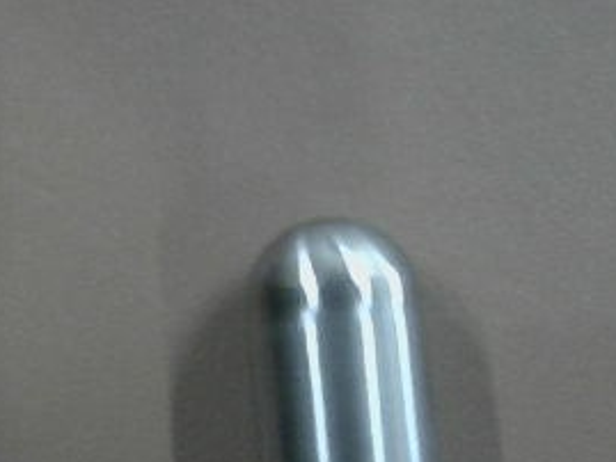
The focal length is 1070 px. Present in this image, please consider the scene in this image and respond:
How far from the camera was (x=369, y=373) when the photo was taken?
145mm

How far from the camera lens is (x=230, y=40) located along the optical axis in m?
0.160

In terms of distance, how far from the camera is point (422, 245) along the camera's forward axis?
0.529 ft

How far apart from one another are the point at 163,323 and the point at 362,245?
0.033 m

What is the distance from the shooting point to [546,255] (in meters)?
0.162

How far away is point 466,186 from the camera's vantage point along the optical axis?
0.162 m

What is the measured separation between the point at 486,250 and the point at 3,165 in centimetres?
7.4

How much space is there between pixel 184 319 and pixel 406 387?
0.115 ft

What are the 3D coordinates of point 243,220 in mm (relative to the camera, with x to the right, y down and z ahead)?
(-10, -2, 160)

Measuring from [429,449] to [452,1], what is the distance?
66 millimetres

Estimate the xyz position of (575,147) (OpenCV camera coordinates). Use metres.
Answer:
(0.040, -0.013, 0.163)

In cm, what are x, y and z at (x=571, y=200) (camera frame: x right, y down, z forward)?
(3.9, -0.5, 16.3)

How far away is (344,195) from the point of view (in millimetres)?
161

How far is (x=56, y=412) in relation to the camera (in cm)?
15.8

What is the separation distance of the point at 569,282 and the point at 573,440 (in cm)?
2.3

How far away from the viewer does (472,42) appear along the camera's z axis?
16.2 cm

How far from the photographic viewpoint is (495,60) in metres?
0.162

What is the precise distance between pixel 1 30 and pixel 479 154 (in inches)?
2.95
